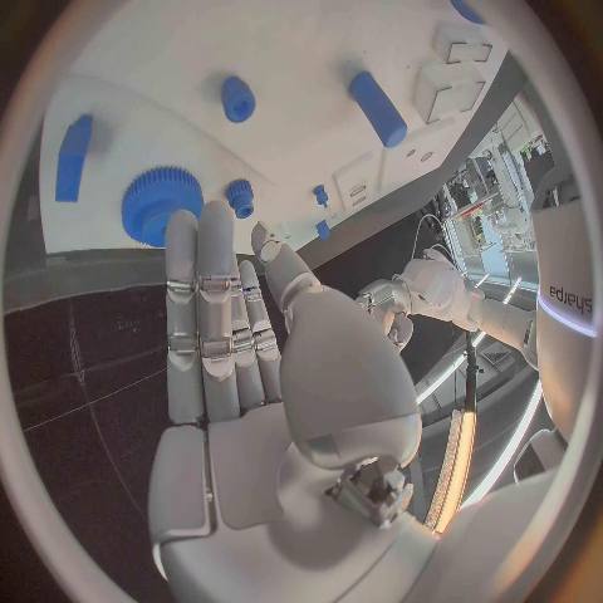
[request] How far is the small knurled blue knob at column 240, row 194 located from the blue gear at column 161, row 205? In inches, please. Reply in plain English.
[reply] 2.5 inches or so.
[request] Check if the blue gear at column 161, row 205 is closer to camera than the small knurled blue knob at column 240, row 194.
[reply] yep
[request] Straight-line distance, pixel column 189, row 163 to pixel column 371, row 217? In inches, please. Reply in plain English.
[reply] The distance is about 16.8 inches.
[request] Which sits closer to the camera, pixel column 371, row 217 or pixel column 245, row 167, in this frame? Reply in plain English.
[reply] Pixel column 245, row 167 is nearer the lens.
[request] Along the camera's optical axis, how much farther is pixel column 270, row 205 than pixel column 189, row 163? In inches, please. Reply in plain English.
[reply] Roughly 3.7 inches.
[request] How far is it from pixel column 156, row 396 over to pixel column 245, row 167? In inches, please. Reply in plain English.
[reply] Best guess: 29.5 inches.
